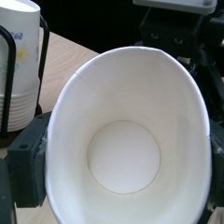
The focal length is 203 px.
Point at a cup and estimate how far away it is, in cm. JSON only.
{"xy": [126, 140], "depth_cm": 11.1}
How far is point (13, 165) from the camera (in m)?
0.07
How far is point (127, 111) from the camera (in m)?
0.11
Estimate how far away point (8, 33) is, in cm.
15.6
